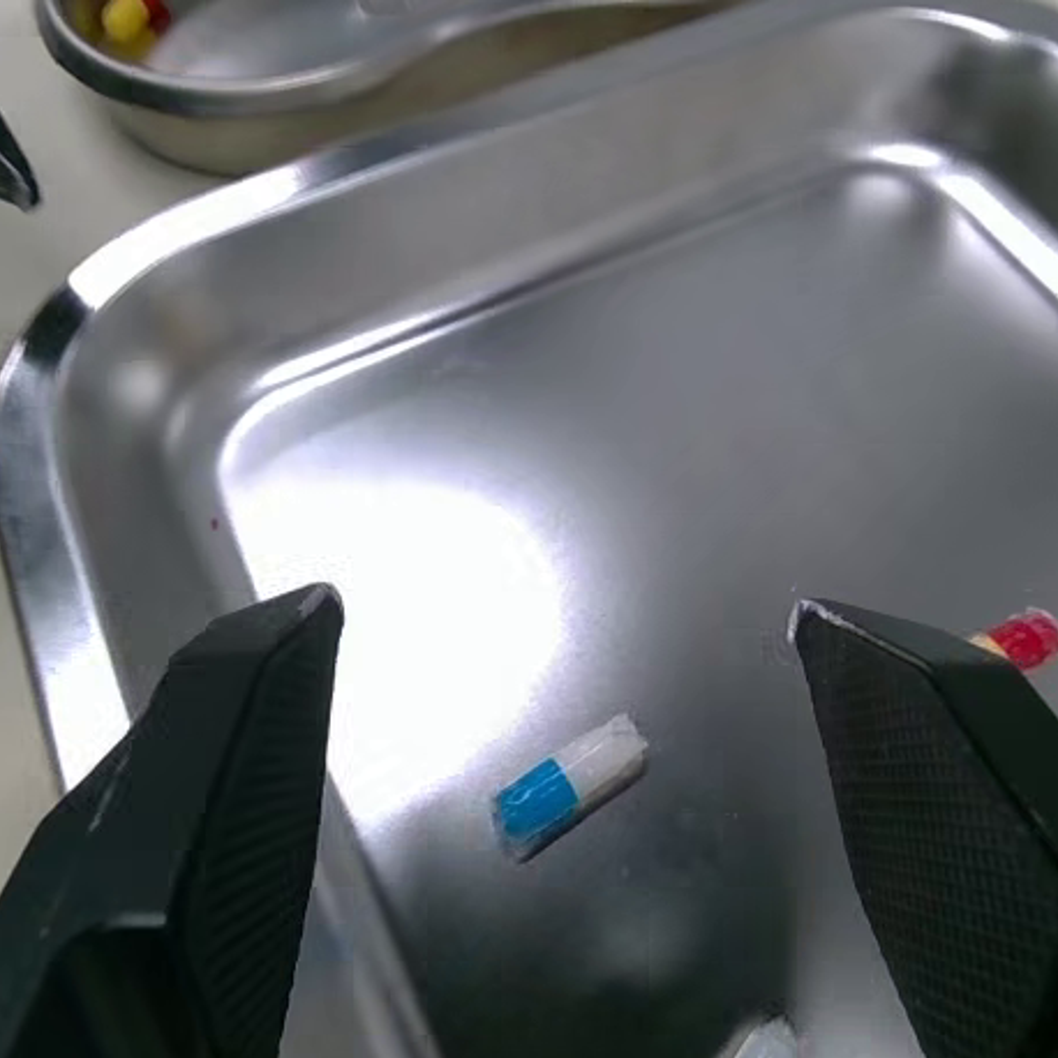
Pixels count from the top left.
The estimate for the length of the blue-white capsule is 2.6 cm.
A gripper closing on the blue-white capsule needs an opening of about 1.0 cm.
